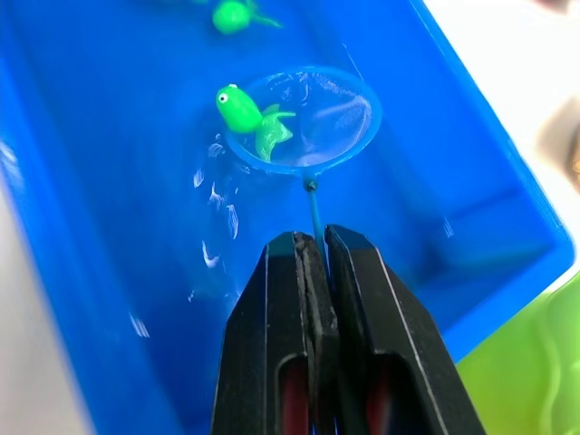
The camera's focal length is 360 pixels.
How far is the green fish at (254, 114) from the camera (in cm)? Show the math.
Actual size ≈ 3.7 cm
Edges: (224, 87), (283, 140)
Size in pixels = √((283 − 224)² + (140 − 87)²) = 79 px
Depth = focal length × actual size ÷ size in pixels = 360 × 3.7 ÷ 79 = 16.9 cm
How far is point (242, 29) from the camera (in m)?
0.207
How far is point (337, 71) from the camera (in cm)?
17.4
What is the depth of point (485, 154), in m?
0.174
